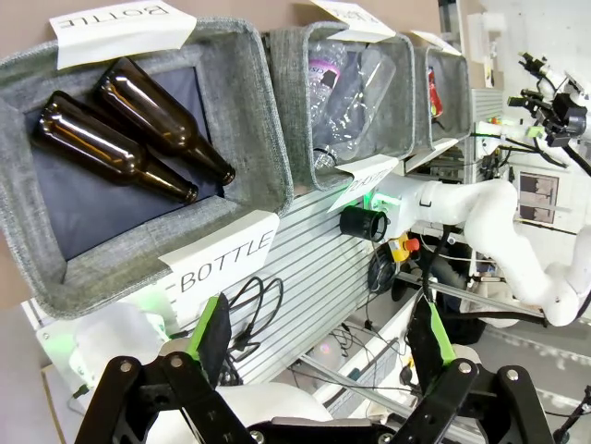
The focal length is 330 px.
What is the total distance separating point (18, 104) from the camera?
229 mm

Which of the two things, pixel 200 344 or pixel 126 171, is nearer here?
pixel 200 344

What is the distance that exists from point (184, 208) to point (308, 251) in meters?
0.40

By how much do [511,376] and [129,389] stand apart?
0.12 metres

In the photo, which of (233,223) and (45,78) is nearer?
(45,78)

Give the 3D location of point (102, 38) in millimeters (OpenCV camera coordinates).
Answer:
(-157, -161, 220)

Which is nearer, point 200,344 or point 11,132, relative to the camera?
point 200,344

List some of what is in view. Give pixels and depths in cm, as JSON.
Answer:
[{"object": "BOTTLE basket", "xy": [244, 139], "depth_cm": 39.1}]

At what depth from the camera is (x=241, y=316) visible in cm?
63.5

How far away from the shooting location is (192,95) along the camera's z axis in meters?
0.38

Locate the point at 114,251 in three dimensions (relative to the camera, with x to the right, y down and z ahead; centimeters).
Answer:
(-18.8, 2.4, 33.1)

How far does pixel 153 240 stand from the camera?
13.81 inches

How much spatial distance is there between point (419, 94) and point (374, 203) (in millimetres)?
356

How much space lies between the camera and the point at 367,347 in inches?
37.40

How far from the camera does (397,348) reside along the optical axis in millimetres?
1056

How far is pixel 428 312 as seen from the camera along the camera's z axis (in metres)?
0.12

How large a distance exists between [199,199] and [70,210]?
164 mm

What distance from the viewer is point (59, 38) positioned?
0.19 metres
